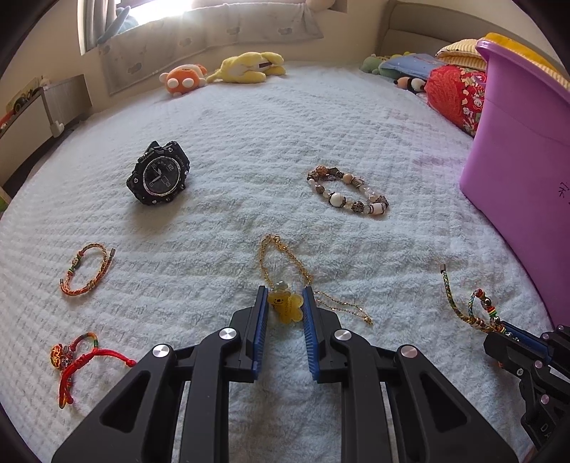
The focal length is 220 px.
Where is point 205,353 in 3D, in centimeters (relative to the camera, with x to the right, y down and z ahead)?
(-2.9, 4.1, 6.7)

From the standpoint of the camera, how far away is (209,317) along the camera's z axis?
11.5 cm

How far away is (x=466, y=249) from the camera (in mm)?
144

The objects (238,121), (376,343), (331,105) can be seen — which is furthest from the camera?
(331,105)

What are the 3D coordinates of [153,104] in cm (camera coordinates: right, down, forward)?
(-38.9, -39.5, 46.9)

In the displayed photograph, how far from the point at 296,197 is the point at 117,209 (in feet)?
0.620

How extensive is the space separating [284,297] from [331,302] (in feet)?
0.093

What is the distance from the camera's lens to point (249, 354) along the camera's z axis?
74mm

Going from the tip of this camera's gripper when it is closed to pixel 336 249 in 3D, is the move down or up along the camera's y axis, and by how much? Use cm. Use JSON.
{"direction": "up", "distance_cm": 2.7}

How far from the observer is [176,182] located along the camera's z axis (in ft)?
0.606

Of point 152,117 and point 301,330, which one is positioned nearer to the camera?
point 301,330

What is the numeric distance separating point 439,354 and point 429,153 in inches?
11.05

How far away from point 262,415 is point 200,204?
0.162 metres

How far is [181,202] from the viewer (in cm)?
18.0

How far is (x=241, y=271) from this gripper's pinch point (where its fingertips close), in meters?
0.031

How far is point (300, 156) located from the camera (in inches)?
8.82

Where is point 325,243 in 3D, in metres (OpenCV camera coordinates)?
(0.028, 0.003, 0.149)

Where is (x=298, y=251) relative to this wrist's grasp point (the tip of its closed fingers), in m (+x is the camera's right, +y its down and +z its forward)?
(0.009, -0.026, 0.014)

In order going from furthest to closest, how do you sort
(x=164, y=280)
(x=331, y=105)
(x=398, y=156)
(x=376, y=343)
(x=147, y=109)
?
(x=147, y=109) → (x=331, y=105) → (x=398, y=156) → (x=164, y=280) → (x=376, y=343)

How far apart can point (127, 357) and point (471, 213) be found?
1.078ft

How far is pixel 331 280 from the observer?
0.131 metres

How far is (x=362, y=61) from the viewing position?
101.2 centimetres

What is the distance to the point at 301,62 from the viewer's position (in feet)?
2.925

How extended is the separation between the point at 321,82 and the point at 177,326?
69.3 cm

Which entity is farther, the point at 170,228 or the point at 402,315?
the point at 170,228

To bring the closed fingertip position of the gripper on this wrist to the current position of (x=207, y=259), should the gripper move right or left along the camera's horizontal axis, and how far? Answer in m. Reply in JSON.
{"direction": "left", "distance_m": 0.052}

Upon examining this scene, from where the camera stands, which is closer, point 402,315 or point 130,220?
point 402,315
